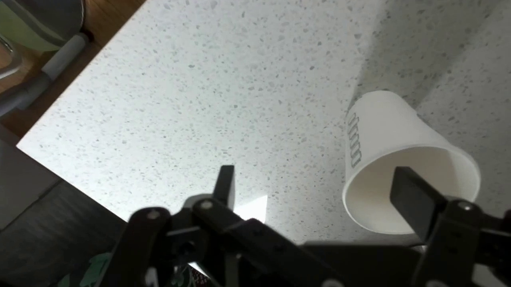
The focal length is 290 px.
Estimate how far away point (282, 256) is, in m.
0.08
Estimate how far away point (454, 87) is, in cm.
23.3
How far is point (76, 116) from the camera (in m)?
0.29
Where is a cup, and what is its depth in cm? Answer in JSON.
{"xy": [393, 140], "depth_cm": 17.0}
